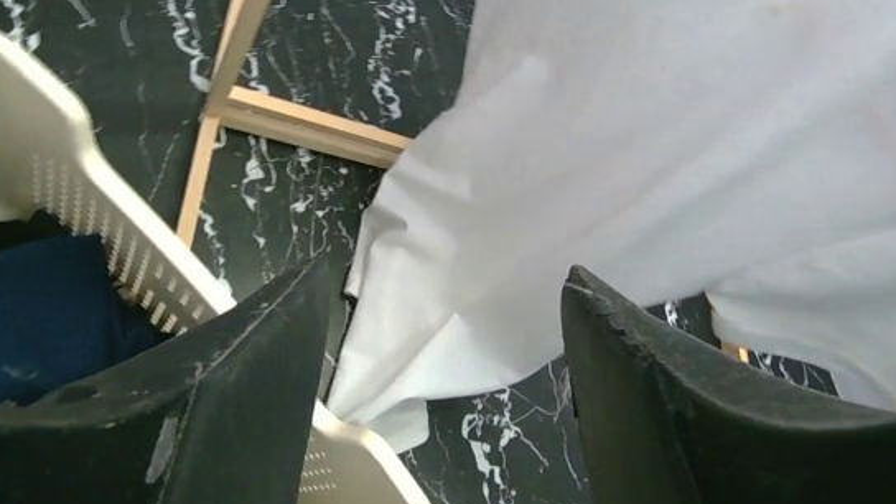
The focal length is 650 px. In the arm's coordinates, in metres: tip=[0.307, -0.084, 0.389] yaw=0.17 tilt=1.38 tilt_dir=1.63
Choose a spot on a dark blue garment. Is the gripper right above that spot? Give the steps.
Dark blue garment: pixel (17, 333)
Spot straight below the gripper: (176, 431)
Error right in the image ≈ -0.098 m
Error up in the image ≈ 0.027 m
Image right, in the arm's axes = (cos(yaw), sin(yaw)) = (cos(0.17), sin(0.17)) = (0.986, 0.169)
Image up, in the arm's axes = (-sin(yaw), cos(yaw)) = (-0.169, 0.986)
Move = error right × image right + error up × image up = -0.098 × (0.986, 0.169) + 0.027 × (-0.169, 0.986) = (-0.101, 0.010) m
Goal = tip + move = (0.307, -0.084) + (-0.101, 0.010) = (0.206, -0.074) m
Distance to move = √((-0.101)² + 0.010²) = 0.101 m
Lined up (within 0.02 m)? 0.101 ≥ 0.02, so no
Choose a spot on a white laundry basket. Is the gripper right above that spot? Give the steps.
White laundry basket: pixel (83, 218)
Spot straight below the gripper: (176, 431)
Error right in the image ≈ -0.086 m
Error up in the image ≈ 0.100 m
Image right, in the arm's axes = (cos(yaw), sin(yaw)) = (cos(0.17), sin(0.17)) = (0.986, 0.169)
Image up, in the arm's axes = (-sin(yaw), cos(yaw)) = (-0.169, 0.986)
Move = error right × image right + error up × image up = -0.086 × (0.986, 0.169) + 0.100 × (-0.169, 0.986) = (-0.102, 0.084) m
Goal = tip + move = (0.307, -0.084) + (-0.102, 0.084) = (0.205, 0.000) m
Distance to move = √((-0.102)² + 0.084²) = 0.132 m
Lined up (within 0.02 m)? 0.132 ≥ 0.02, so no
